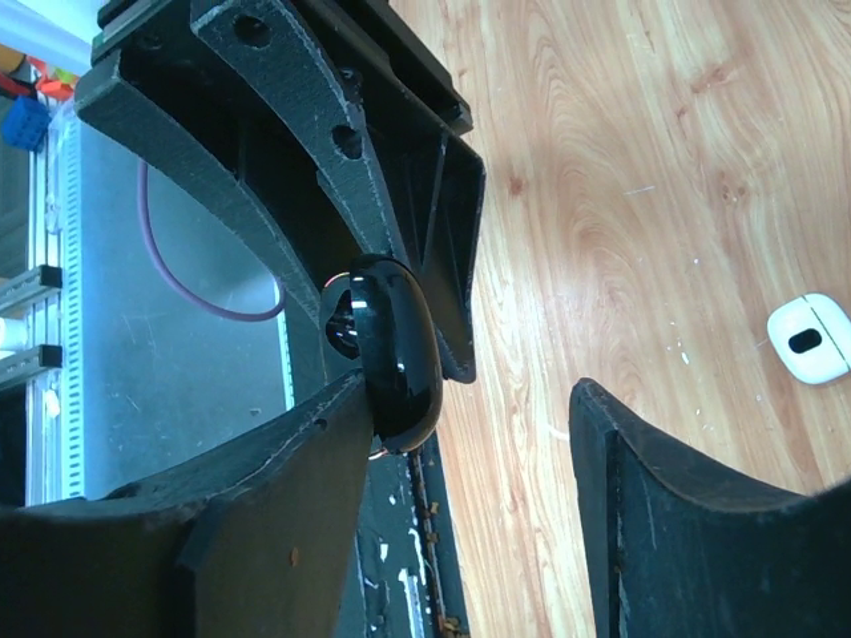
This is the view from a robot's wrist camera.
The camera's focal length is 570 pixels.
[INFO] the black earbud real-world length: 5.3cm
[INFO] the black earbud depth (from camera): 14.4cm
